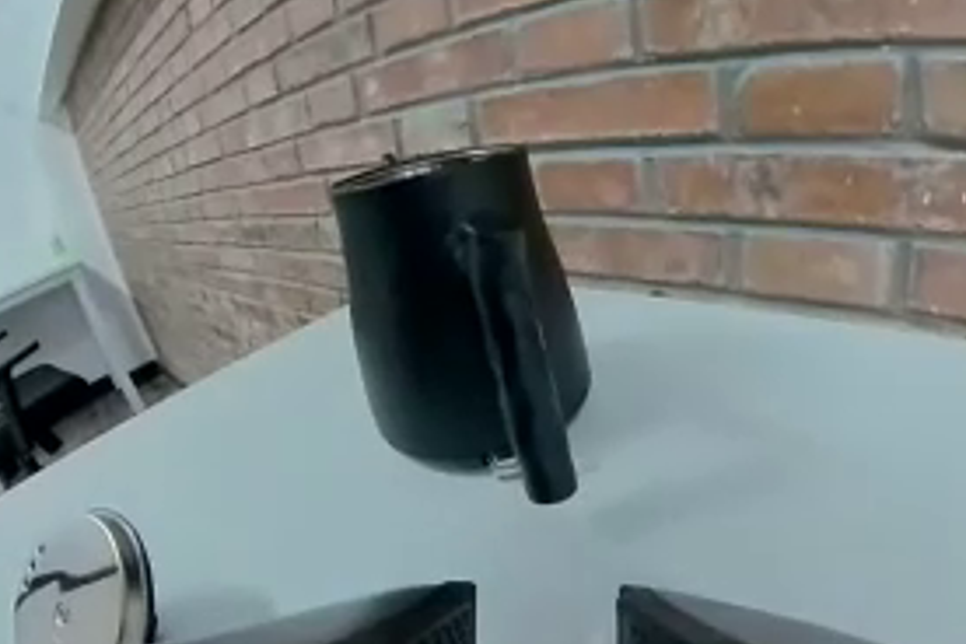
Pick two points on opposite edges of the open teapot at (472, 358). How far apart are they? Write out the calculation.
Actual size ≈ 15.0 cm
Edge pixels: (432, 157), (495, 469)
Size in pixels = √((495 - 432)² + (469 - 157)²) = 318 px
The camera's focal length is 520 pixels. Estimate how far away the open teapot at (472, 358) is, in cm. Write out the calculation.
Depth = focal length × actual size / size in pixels = 520 × 15.0 / 318 = 24.5 cm
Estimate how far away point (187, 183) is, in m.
1.017
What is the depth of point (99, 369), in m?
2.042
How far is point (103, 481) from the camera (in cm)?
30.4
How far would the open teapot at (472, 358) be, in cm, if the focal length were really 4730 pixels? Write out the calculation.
Depth = focal length × actual size / size in pixels = 4730 × 15.0 / 318 = 223.1 cm
